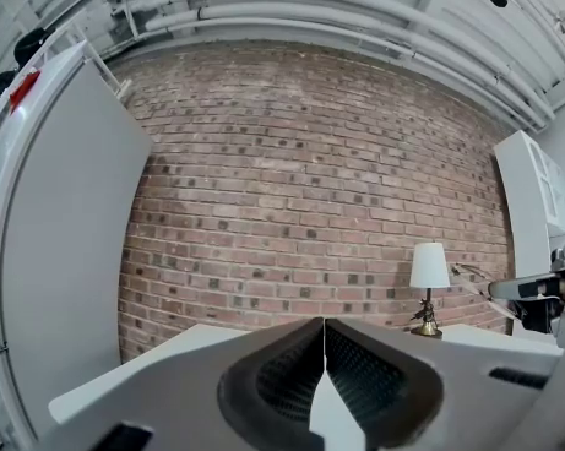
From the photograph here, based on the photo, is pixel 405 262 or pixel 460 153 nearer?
pixel 405 262

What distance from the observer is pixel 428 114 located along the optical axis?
0.864 metres

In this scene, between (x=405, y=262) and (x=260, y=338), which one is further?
(x=405, y=262)

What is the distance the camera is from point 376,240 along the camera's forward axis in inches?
28.00

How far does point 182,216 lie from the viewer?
30.01 inches

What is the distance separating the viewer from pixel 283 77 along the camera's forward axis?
921 mm

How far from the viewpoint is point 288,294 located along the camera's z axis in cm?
68.2

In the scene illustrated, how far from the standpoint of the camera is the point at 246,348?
6.5cm

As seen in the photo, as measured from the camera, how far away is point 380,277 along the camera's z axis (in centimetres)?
67.8

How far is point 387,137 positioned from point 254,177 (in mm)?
712

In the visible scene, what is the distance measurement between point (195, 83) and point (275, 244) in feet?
3.483

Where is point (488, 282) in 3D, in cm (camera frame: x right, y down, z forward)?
(114.4, 32.7, 62.4)

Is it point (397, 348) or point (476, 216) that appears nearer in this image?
point (397, 348)

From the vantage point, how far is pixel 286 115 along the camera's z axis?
85.4cm

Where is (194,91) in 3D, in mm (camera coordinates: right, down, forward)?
(-534, -761, 918)

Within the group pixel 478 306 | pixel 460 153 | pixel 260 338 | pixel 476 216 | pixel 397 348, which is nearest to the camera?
pixel 397 348

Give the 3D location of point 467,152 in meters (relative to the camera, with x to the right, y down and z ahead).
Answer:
(1.188, -0.507, 0.802)

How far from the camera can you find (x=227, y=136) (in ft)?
2.745

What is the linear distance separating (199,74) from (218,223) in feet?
3.241

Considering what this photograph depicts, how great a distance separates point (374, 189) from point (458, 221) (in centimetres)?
53.5

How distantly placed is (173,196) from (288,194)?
50.6cm

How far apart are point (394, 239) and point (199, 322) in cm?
88.0

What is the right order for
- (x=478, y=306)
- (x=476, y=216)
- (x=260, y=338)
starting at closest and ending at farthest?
(x=260, y=338)
(x=478, y=306)
(x=476, y=216)
